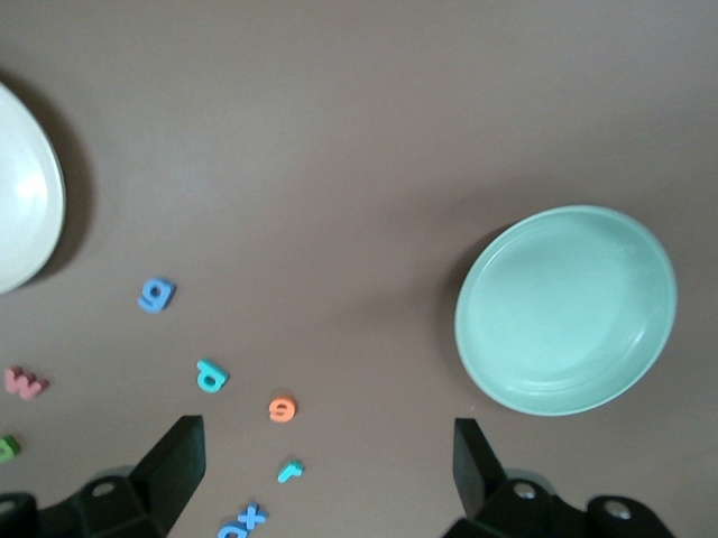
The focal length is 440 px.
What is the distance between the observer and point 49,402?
1.433ft

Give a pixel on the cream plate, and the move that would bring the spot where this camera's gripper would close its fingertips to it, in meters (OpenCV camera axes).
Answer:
(24, 191), offset (-0.282, -0.129, 0.209)

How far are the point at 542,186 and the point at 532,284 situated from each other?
89mm

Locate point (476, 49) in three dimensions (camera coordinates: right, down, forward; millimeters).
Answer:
(95, -183, 356)

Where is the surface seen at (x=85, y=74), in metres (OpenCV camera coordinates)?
(-0.232, -0.165, 0.362)

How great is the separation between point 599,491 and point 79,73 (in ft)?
2.118

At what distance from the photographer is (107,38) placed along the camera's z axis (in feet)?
1.165

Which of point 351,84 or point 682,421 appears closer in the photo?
point 351,84

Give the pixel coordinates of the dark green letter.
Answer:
(6, 448)

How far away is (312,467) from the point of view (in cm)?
45.5

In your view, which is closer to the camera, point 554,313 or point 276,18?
point 276,18

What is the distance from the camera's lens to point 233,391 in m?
0.434

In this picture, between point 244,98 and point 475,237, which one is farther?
point 475,237

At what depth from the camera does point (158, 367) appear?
1.402ft

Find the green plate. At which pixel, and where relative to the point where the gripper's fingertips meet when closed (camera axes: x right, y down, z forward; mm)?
(567, 311), offset (205, -22, 245)

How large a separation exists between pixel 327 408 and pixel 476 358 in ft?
0.514

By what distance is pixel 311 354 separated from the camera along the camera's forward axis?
0.424 metres

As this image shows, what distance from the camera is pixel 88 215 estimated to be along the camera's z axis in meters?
0.391

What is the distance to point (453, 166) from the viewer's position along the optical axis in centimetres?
37.9

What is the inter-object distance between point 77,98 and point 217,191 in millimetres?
138
